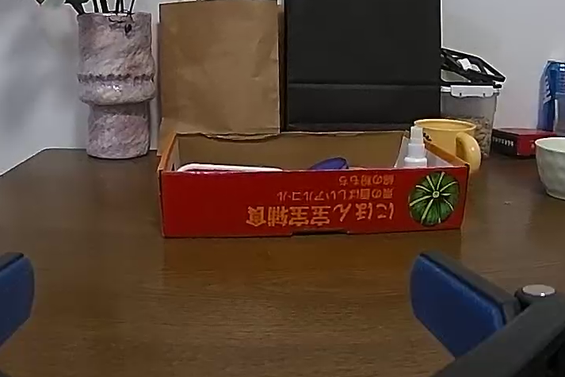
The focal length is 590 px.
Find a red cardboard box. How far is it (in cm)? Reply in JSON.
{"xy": [374, 195], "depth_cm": 59.0}
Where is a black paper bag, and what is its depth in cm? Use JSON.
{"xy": [360, 23], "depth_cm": 91.6}
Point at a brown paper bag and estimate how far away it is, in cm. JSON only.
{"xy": [215, 48], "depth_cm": 98.6}
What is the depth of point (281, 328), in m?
0.411
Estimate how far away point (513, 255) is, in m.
0.517
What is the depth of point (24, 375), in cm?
34.0
